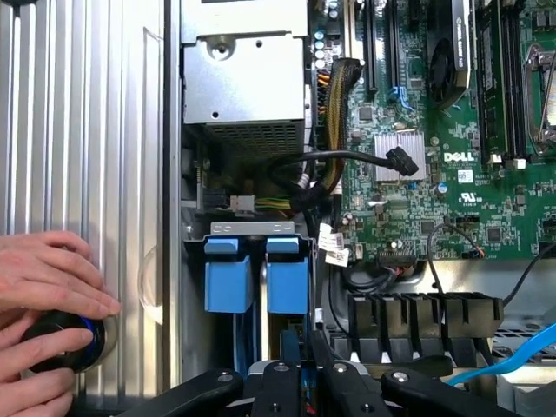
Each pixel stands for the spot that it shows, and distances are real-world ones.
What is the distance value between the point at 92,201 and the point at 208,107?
0.815 feet

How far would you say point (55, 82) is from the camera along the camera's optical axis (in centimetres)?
37.3

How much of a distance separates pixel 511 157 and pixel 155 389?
15.91 inches

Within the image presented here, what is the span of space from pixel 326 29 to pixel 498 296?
0.301 meters

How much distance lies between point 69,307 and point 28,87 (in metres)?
0.253

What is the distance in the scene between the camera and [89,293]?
0.316m

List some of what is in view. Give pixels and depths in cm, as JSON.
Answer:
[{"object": "ribbed side panel", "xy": [87, 129], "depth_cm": 36.8}, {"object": "disk", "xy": [287, 278], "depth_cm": 18.1}, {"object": "round black knob", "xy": [65, 324], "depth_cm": 30.4}, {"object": "grey power supply", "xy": [242, 82], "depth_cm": 17.8}]

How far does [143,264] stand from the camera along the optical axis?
1.164 feet

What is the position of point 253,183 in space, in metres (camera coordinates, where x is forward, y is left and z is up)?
(0.318, 0.022, 0.027)

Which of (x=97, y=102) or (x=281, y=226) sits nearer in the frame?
(x=281, y=226)

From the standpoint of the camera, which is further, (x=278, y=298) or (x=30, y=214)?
(x=30, y=214)

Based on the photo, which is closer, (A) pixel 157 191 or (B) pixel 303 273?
(B) pixel 303 273

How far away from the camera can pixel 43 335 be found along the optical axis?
28.7cm

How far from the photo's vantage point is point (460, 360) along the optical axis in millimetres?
226

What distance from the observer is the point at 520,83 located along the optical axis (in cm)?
30.8

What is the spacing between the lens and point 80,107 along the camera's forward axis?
1.212 ft

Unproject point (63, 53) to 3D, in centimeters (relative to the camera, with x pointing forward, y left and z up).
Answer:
(37.4, 23.6, 17.6)

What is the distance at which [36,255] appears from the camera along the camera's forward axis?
298mm
